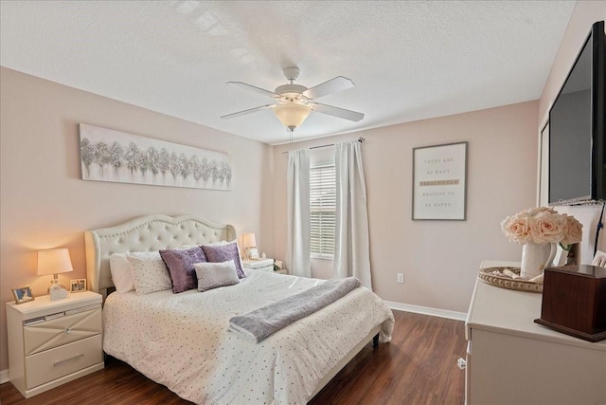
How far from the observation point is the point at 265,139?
16.5ft

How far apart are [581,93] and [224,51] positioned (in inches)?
82.3

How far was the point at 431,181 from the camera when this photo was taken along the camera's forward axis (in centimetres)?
392

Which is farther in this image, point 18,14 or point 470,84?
point 470,84

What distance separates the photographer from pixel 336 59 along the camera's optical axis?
2.36 metres

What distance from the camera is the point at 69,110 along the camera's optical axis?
288 centimetres

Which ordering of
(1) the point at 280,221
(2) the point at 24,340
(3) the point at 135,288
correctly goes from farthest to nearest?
(1) the point at 280,221 → (3) the point at 135,288 → (2) the point at 24,340

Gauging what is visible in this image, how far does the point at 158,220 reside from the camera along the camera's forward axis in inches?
137

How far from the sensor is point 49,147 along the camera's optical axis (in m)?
2.75

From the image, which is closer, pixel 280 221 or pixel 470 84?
pixel 470 84

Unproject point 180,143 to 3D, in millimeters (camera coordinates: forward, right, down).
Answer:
(3871, -1573, -753)

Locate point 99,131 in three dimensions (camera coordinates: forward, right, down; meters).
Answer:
(3.07, -2.07, -0.72)

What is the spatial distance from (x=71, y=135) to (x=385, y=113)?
11.1 ft

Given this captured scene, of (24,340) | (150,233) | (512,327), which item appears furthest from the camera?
(150,233)

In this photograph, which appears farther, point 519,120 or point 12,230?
point 519,120

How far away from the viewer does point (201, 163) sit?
4.09 metres

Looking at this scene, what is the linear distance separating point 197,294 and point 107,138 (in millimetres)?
1878

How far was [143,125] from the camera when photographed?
137 inches

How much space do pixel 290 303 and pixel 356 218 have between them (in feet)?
7.51

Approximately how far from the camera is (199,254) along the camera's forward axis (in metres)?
3.27

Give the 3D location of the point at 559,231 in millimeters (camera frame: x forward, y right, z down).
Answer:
(1335, 1133, 130)

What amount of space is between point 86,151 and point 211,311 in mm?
2065

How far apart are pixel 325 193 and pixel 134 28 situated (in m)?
3.40
